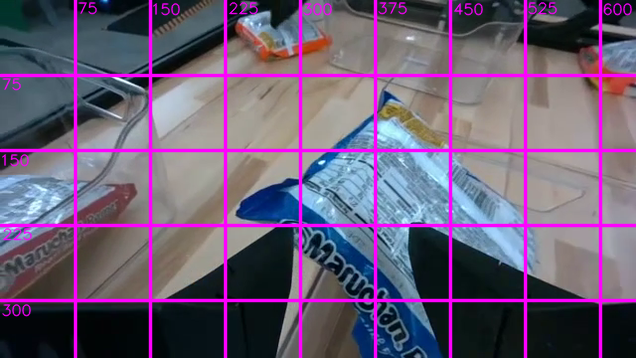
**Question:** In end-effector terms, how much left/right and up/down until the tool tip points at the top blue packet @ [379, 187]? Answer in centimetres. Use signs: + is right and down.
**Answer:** [+1.5, -0.7]

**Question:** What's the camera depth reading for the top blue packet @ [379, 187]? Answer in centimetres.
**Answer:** 13.5

